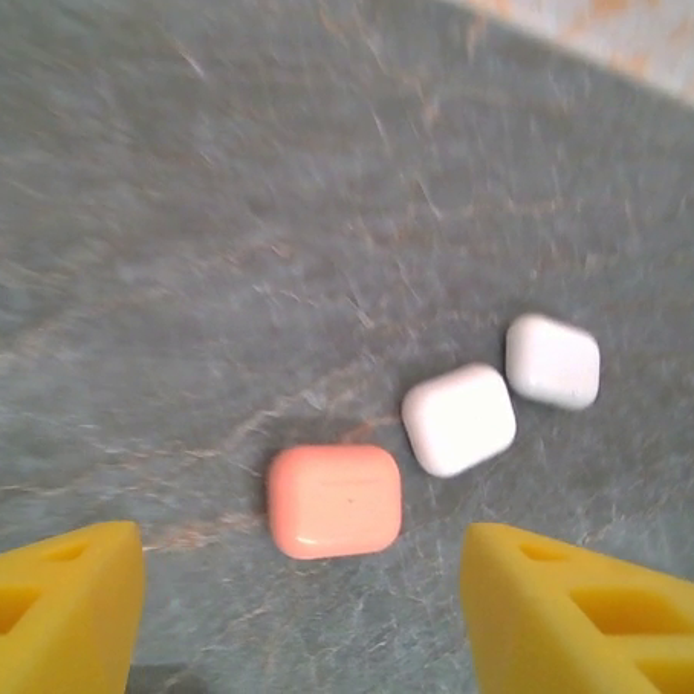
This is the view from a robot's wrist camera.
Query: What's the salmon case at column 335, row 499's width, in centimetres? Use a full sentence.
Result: Edge to edge, the salmon case at column 335, row 499 spans 5.8 cm.
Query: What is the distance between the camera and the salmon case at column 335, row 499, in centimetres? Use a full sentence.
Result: The salmon case at column 335, row 499 appears at a camera distance of 24.1 cm.
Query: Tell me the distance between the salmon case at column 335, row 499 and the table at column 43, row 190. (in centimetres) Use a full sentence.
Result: As the crow flies, the salmon case at column 335, row 499 to the table at column 43, row 190 is 16.9 cm.
